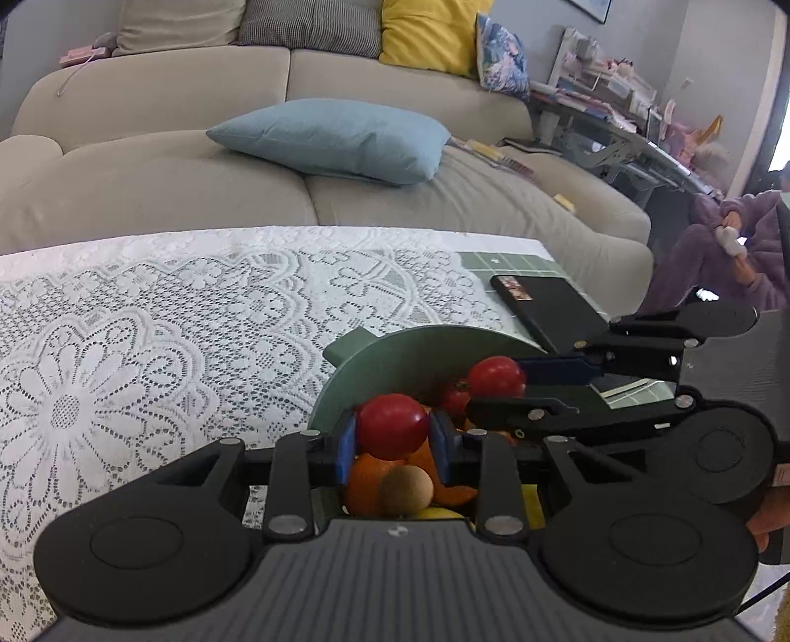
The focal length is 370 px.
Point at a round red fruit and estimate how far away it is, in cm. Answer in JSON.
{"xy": [392, 424], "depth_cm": 14.0}
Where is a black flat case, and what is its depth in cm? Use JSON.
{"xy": [548, 306], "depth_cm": 43.4}
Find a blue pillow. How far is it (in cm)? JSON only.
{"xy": [335, 138], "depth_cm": 58.4}
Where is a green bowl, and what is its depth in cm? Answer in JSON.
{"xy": [395, 356], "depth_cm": 22.2}
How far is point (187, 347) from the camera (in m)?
0.28
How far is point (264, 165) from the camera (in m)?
0.62
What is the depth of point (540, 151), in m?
1.20
